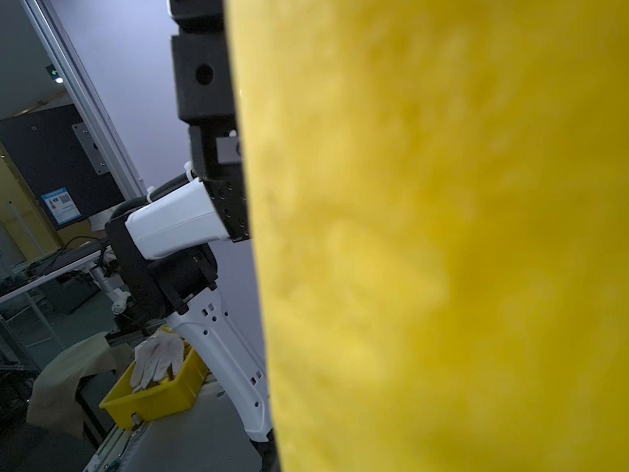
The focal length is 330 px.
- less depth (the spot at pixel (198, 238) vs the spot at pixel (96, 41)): The spot at pixel (198, 238).
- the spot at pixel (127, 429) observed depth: 80 centimetres.
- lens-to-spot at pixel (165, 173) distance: 70 centimetres.
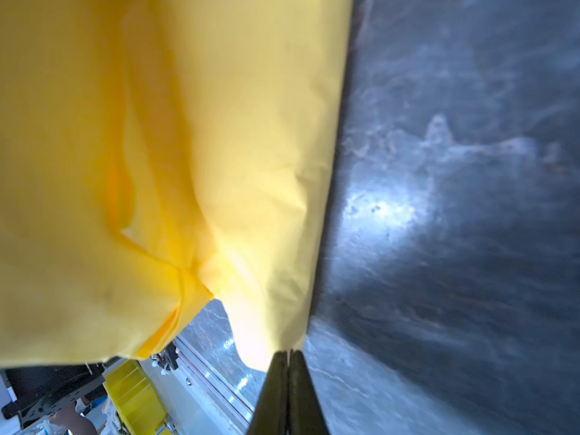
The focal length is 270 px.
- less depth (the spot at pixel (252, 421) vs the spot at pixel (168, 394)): The spot at pixel (252, 421).
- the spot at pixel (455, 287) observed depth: 7 centimetres.
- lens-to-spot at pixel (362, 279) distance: 8 centimetres.
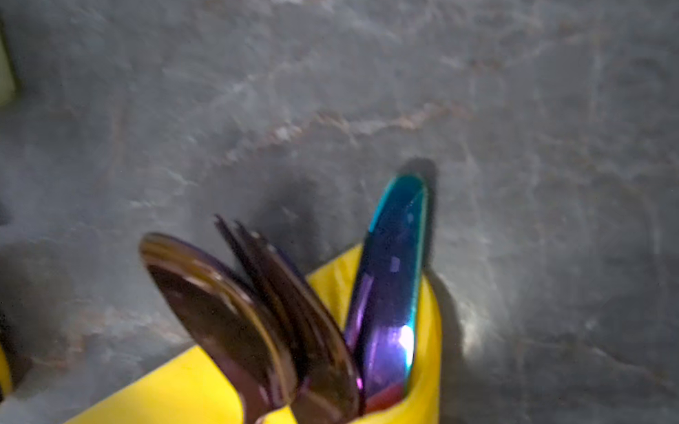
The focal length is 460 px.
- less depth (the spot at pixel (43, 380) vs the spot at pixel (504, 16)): The spot at pixel (504, 16).
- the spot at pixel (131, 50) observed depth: 12 centimetres.
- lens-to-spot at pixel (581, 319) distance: 8 centimetres.
